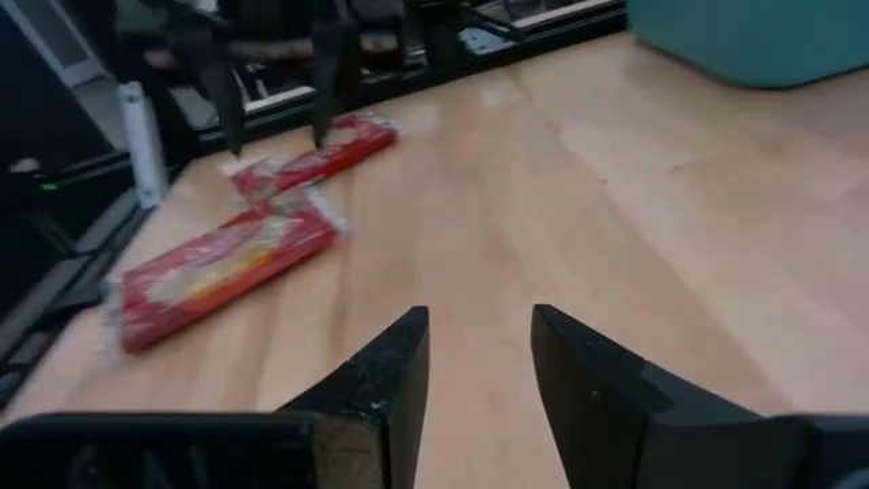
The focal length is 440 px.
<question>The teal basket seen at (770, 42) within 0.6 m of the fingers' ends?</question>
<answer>Yep</answer>
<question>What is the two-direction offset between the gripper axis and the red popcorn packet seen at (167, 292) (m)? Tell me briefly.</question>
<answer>Go 0.207 m to the left and 0.087 m down.</answer>
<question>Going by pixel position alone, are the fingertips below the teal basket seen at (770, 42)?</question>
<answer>Yep.</answer>
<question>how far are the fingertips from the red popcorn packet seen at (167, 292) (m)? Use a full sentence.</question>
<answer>From the fingertips, the distance to the red popcorn packet seen at (167, 292) comes to 0.293 m.</answer>
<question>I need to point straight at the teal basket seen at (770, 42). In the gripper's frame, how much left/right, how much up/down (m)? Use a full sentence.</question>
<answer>It's 0.233 m to the right and 0.084 m up in the gripper's frame.</answer>
